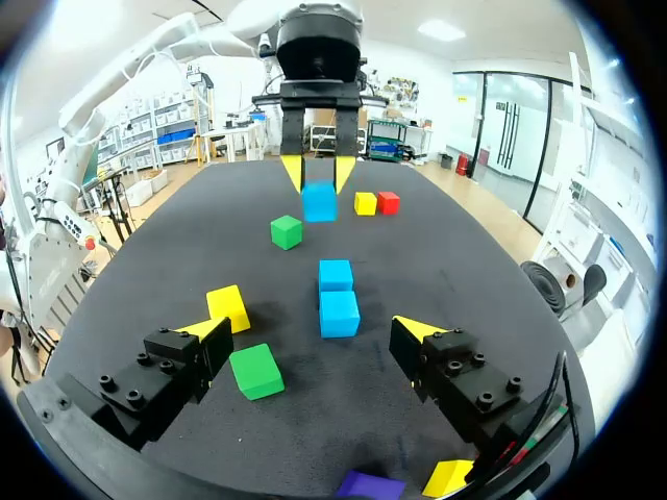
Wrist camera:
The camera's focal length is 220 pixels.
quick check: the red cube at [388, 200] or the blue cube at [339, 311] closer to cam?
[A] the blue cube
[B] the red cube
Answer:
A
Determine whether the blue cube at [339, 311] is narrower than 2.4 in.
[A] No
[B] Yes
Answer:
B
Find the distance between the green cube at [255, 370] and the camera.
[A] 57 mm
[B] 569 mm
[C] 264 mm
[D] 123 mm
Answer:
D
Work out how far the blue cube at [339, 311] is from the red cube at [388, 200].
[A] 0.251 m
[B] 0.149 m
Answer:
A
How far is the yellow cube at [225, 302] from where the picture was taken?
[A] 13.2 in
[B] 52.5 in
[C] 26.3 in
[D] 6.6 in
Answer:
D
